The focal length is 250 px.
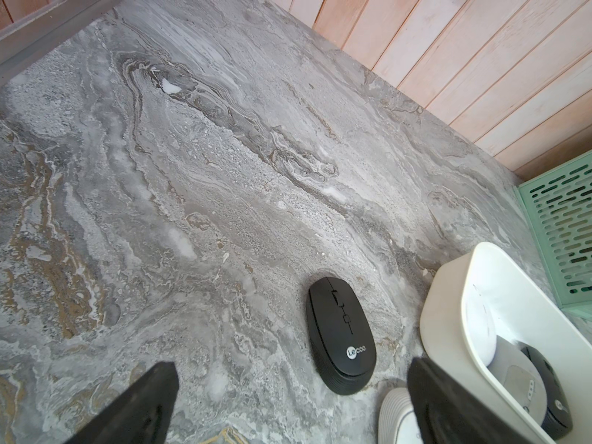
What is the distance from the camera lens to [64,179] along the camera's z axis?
0.199 meters

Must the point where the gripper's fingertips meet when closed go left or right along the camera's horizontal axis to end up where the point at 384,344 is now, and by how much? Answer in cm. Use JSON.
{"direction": "right", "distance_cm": 9.3}

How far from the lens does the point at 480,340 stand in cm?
27.8

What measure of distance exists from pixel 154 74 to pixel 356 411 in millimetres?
381

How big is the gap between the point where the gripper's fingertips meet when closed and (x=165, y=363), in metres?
0.046

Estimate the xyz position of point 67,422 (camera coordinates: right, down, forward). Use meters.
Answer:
(-0.139, 0.114, 0.146)

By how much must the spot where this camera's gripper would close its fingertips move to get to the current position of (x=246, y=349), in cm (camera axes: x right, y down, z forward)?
(-4.0, 4.6, 10.9)

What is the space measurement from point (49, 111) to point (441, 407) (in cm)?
32.7

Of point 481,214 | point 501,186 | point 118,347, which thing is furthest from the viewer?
point 501,186

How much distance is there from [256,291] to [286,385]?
0.077 m

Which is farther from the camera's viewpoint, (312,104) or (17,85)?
(312,104)

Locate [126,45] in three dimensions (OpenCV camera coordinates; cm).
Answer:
(-18.8, -18.3, 27.6)

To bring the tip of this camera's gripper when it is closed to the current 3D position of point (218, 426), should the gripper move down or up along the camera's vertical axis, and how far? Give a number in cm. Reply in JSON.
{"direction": "down", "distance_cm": 8.6}

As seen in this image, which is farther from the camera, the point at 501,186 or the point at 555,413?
the point at 501,186

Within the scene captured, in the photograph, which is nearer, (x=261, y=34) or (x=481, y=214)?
(x=261, y=34)

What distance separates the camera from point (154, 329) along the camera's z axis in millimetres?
183

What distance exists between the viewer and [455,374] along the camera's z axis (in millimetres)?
243

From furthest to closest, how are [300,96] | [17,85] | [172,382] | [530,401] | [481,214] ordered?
[481,214] → [300,96] → [530,401] → [17,85] → [172,382]

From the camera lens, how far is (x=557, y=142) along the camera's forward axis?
0.529m

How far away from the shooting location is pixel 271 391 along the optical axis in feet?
0.651

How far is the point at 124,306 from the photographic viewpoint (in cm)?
18.1

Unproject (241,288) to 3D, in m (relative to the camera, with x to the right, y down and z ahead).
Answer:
(-0.049, 0.056, 0.222)

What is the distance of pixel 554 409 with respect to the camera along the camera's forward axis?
0.910 ft

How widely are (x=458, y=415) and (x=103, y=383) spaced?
201mm

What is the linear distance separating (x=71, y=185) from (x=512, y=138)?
73.8 cm

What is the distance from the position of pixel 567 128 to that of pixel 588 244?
227 mm

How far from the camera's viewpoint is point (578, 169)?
0.470m
